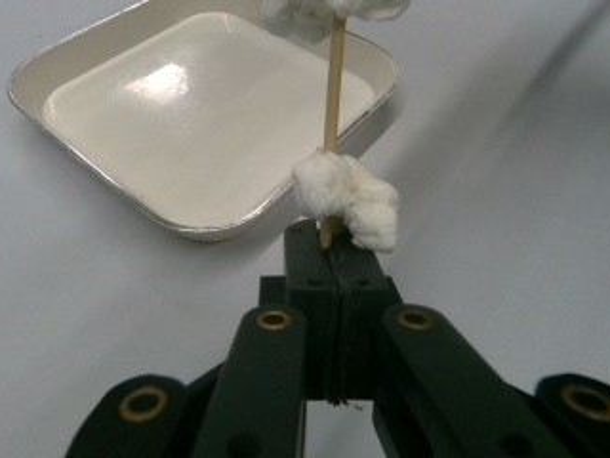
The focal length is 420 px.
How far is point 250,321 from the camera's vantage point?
0.071 m

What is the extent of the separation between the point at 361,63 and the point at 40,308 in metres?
0.193

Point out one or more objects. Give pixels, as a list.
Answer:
- thin wooden skewer (336, 86)

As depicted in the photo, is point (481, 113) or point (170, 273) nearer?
point (170, 273)

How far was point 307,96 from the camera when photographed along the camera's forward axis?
21.9cm

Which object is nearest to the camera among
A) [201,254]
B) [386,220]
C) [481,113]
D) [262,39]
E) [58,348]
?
[386,220]

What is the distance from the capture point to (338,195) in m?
0.088

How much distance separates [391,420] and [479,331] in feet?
0.319

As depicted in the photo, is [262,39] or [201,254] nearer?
[201,254]

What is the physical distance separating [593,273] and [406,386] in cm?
15.0

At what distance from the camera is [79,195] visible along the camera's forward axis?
0.175 m

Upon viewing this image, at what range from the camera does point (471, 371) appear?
2.36 inches

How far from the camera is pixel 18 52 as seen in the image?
228 millimetres

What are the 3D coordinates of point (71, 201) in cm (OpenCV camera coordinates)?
(-10.1, -1.2, 17.3)

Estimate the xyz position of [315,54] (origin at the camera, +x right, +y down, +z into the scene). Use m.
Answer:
(0.006, -0.101, 0.241)

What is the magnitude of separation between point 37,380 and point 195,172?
101 millimetres

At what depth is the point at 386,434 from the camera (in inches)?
2.86

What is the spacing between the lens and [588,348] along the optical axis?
0.508 feet
